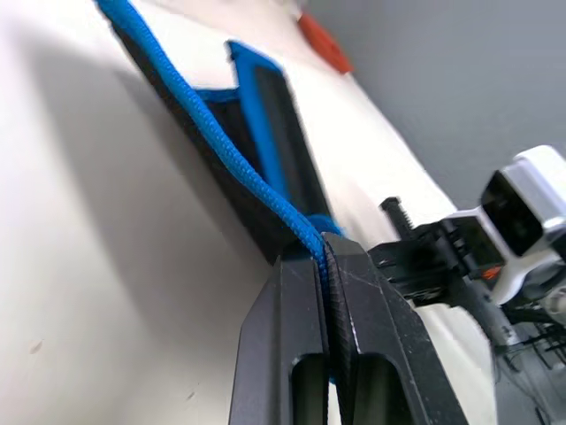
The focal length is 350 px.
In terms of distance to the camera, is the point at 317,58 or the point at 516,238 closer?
the point at 516,238

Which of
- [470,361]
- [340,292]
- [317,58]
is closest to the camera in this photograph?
[340,292]

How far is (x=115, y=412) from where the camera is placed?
0.09 meters

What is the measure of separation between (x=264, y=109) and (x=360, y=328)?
13.8 centimetres

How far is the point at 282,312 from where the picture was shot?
0.214 feet

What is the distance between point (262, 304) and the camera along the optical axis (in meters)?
0.07

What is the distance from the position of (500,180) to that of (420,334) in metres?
0.16

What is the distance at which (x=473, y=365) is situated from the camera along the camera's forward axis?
11.37 inches

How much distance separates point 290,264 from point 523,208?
0.532 ft

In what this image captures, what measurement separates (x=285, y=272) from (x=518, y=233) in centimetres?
17.0

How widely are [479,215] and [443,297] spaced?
0.05 m

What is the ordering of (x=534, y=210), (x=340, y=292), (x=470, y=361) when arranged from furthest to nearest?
(x=470, y=361) → (x=534, y=210) → (x=340, y=292)

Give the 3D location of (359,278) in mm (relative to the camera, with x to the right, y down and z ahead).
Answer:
(16, 14, 72)

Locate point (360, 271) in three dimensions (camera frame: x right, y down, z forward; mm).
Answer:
(16, 13, 73)

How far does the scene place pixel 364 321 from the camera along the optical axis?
6.3 cm

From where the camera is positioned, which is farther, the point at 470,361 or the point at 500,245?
the point at 470,361

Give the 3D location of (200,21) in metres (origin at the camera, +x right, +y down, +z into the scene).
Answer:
(-0.073, -0.167, 0.307)

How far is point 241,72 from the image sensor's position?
0.588ft

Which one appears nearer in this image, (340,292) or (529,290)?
(340,292)

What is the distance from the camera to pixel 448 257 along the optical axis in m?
0.21

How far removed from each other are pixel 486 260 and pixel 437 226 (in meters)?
0.03

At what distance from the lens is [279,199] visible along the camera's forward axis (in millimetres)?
90

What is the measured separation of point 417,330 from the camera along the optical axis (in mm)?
63
